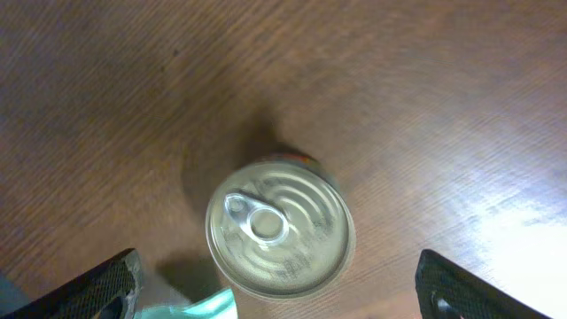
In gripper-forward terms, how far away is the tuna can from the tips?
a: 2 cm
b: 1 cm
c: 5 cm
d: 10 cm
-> c: 5 cm
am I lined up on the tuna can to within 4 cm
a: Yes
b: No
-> a: Yes
